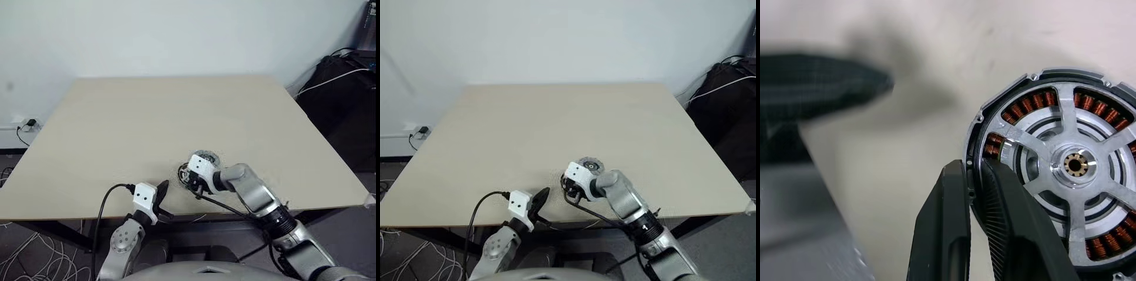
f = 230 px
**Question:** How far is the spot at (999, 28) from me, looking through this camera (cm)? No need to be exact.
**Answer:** 15 cm

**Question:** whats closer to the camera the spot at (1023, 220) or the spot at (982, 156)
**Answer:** the spot at (1023, 220)

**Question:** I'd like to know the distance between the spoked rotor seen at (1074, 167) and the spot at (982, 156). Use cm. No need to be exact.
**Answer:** 3 cm

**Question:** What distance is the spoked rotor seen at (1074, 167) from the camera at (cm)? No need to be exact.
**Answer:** 9 cm

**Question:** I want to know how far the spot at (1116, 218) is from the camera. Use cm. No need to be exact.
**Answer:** 8 cm

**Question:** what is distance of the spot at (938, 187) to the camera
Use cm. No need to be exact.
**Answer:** 7 cm

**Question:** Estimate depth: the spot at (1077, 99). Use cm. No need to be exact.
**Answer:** 9 cm

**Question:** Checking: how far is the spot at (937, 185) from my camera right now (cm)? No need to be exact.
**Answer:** 8 cm

